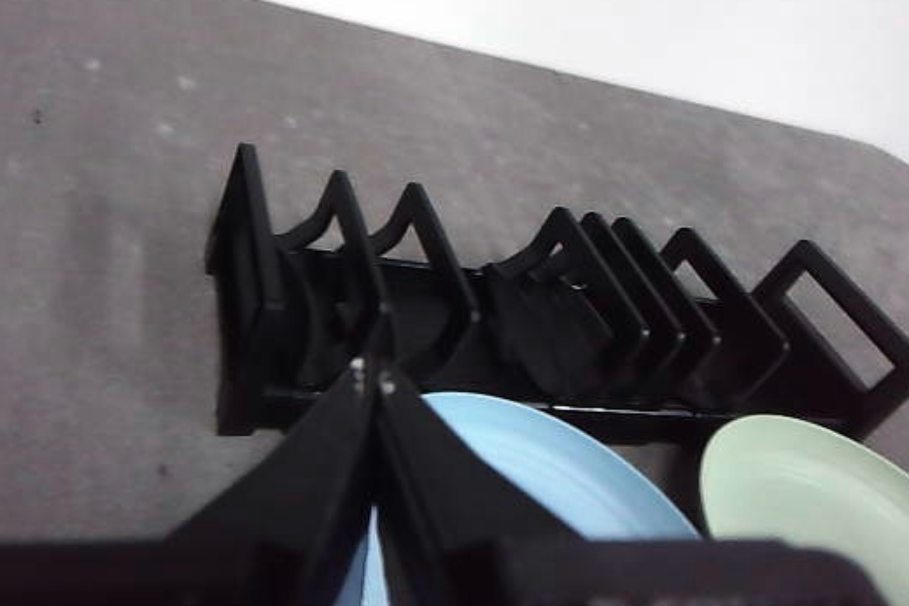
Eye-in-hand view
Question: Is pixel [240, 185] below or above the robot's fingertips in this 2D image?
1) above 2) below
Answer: 1) above

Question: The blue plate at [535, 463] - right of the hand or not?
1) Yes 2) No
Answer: 1) Yes

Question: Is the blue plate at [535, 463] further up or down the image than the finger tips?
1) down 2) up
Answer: 1) down

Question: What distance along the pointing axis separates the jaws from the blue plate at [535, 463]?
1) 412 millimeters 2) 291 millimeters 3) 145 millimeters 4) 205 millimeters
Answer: 4) 205 millimeters

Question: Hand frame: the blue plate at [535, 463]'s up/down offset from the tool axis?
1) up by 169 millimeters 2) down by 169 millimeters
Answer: 2) down by 169 millimeters

